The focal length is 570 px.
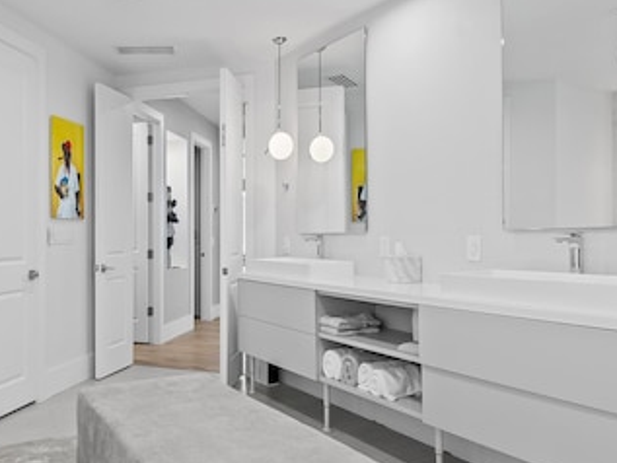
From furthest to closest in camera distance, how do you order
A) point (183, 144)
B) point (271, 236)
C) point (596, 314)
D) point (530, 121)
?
point (183, 144) → point (271, 236) → point (530, 121) → point (596, 314)

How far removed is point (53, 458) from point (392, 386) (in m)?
1.74

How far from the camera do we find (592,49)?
8.90 ft

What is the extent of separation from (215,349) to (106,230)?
76.0 inches

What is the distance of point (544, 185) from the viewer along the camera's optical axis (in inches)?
112

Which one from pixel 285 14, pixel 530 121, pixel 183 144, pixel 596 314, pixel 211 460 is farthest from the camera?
pixel 183 144

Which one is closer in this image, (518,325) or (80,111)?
(518,325)

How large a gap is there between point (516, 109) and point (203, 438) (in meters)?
2.13

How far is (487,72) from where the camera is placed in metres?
3.09

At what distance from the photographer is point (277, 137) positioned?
4.21 m

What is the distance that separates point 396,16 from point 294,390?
102 inches

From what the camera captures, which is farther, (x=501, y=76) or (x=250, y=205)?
(x=250, y=205)

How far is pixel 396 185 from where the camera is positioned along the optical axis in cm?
359

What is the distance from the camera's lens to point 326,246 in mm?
4070

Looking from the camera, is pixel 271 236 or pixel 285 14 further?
pixel 271 236

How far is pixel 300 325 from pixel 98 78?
2727 millimetres

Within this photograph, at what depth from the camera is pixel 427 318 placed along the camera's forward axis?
2666 mm

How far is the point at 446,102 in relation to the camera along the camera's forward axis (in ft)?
10.8

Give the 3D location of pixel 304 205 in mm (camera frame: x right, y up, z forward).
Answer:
(-64, 185, 4240)

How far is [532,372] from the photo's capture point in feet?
7.38

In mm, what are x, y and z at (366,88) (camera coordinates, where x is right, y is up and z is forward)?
(325, 896, 3801)

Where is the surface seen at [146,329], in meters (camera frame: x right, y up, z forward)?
(-1.76, -1.06, 5.90)

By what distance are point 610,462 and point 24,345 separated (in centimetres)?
315
